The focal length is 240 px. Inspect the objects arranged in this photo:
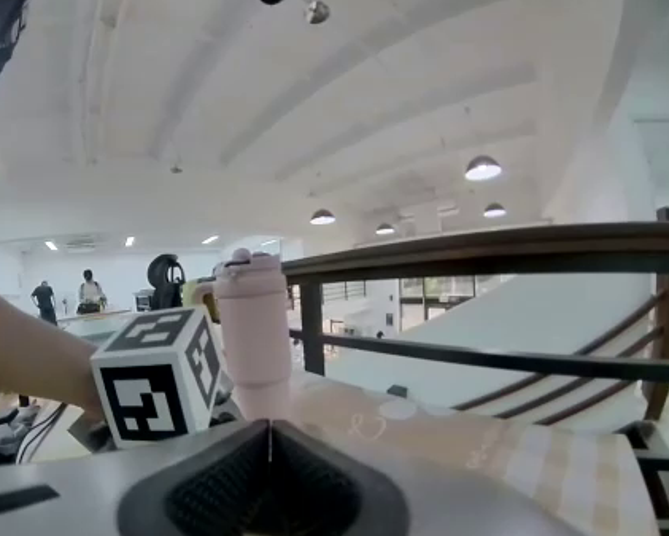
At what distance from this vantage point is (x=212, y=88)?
262.2 centimetres

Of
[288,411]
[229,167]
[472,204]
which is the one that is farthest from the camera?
[472,204]

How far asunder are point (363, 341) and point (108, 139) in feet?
15.02

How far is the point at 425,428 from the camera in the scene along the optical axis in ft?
0.99

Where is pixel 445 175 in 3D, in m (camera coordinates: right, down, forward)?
(2.748, -2.253, 5.774)

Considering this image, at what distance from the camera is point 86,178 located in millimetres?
2633

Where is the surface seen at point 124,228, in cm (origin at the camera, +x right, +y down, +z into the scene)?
(-369.5, -86.8, 328.3)

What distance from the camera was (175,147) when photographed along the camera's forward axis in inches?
136.91

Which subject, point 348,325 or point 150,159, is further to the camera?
point 348,325

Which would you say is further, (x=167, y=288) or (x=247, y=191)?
(x=247, y=191)

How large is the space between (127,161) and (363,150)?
173.23 inches

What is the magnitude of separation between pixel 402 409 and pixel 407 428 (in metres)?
0.05

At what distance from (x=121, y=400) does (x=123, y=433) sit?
23mm

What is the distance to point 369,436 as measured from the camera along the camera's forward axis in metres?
0.29

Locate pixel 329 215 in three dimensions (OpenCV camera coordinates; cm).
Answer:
(-8.1, -108.7, 501.3)

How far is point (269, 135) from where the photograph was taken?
3.96 m

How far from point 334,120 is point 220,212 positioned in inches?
111.69

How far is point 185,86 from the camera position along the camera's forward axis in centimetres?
238.7

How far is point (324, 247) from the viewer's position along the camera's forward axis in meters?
6.64

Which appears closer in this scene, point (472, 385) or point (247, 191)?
point (472, 385)

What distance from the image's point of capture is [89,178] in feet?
8.79

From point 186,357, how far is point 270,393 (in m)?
0.18

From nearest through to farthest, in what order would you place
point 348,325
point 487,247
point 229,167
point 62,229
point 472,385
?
point 487,247
point 472,385
point 62,229
point 229,167
point 348,325
